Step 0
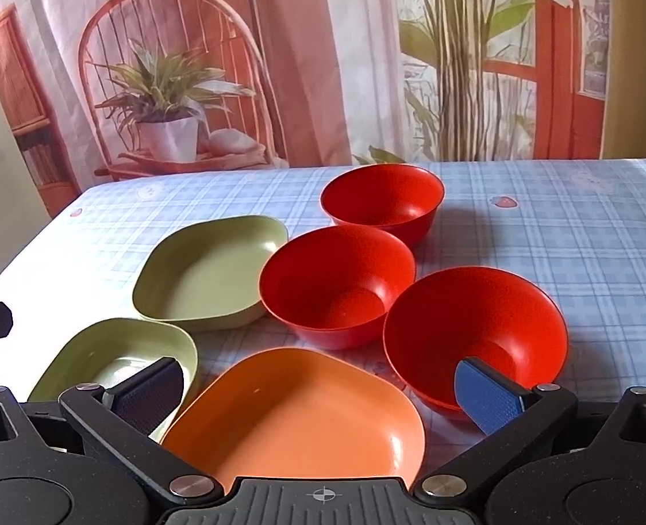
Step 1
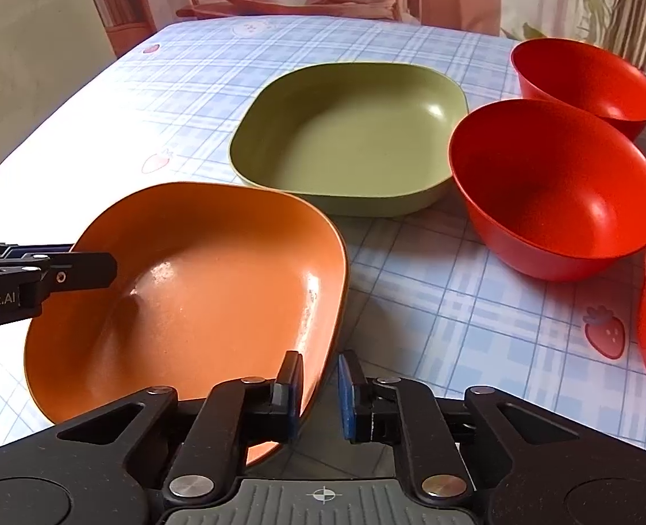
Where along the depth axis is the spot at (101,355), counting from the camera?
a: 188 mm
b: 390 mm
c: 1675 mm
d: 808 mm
a

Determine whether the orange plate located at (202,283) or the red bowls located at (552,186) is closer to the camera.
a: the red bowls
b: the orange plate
b

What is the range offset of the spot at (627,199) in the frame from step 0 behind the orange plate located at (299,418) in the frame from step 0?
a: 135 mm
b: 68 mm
a

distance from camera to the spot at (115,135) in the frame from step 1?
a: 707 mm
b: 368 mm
b

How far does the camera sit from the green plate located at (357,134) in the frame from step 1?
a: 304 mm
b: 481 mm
a

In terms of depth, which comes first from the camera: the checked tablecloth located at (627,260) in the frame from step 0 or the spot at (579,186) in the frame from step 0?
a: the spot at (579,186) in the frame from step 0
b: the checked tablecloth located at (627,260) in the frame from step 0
b

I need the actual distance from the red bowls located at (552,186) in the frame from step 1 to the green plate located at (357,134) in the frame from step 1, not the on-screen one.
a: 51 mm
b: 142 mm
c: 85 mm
b

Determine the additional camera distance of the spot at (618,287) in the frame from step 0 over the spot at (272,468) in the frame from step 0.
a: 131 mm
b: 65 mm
b

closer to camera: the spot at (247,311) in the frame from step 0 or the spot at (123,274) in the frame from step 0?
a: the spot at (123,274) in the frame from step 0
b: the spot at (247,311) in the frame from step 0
b

